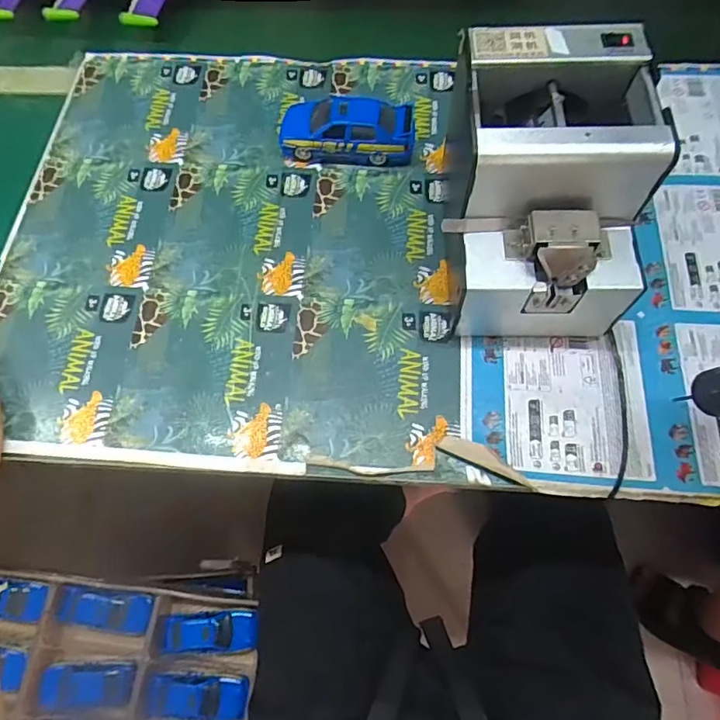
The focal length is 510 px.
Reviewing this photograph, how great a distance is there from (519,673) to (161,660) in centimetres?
46.3

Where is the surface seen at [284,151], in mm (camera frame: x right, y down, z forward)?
(-76, -208, 507)

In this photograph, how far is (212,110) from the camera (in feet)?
1.784

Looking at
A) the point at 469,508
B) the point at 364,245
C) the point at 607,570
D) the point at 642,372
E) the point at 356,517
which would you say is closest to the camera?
the point at 642,372

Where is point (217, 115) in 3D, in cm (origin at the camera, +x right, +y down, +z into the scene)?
(-15.2, -26.0, 54.0)

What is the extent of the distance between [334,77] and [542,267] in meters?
0.355

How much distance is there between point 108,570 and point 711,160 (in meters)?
1.310

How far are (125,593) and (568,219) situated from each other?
72.8 centimetres

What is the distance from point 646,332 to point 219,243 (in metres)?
0.386

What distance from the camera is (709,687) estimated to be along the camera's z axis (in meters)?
0.897

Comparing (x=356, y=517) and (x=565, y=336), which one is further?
(x=356, y=517)

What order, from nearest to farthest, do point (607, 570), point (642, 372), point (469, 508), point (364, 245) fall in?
point (642, 372), point (364, 245), point (607, 570), point (469, 508)

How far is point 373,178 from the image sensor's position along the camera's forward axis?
1.635 feet

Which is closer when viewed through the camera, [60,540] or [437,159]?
[437,159]

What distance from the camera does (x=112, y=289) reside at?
459 mm

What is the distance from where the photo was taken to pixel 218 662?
0.674m

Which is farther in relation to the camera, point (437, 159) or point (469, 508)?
point (469, 508)

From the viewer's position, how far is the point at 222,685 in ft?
2.172

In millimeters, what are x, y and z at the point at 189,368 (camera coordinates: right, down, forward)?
(-143, 8, 426)

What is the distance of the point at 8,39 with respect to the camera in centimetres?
63.0

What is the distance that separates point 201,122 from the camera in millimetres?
537

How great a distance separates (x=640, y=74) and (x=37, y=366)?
51.7cm

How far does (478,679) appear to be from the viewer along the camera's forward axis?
0.483 m
